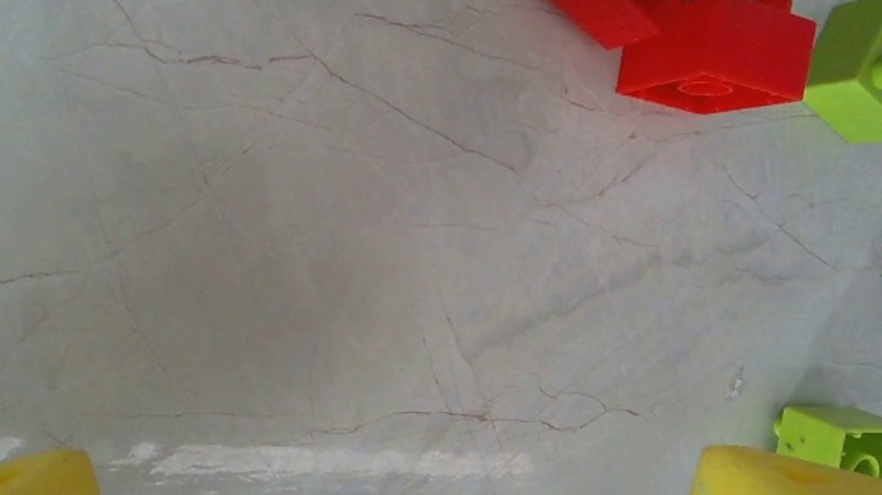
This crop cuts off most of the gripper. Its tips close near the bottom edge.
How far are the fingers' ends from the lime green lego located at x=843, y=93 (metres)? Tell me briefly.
I estimate 0.174 metres.

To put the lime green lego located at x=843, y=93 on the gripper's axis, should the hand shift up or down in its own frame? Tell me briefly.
Go up.

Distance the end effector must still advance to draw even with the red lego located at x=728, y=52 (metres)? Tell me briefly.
Still 0.074 metres.

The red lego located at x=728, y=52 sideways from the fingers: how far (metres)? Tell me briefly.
Just about 0.078 metres right.

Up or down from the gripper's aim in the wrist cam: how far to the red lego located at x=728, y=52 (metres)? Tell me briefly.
0.055 metres up.

